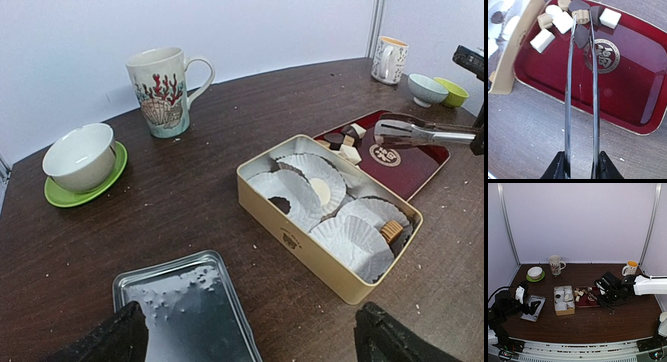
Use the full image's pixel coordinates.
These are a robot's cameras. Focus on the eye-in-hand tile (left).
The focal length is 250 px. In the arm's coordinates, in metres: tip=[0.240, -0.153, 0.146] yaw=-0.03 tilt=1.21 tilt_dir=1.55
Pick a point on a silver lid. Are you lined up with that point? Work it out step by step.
Silver lid: at (189, 301)
Going straight down, the gripper lands at: (254, 358)
Offset right in the image: about -0.064 m
Offset up in the image: about 0.053 m
Image right, in the arm's axes = (cos(yaw), sin(yaw)) = (cos(-0.03), sin(-0.03)) = (1.000, -0.030)
Image up, in the arm's axes = (-sin(yaw), cos(yaw)) = (0.030, 1.000)
Move = offset right * image right + offset up * image up = -0.064 * (1.000, -0.030) + 0.053 * (0.030, 1.000) = (-0.062, 0.055) m
Target = tip + move = (0.240, -0.153) + (-0.062, 0.055) = (0.178, -0.098) m
Length of the move = sqrt((-0.062)^2 + 0.055^2) = 0.083 m
Lined up (within 0.02 m)? 0.083 >= 0.02, so no
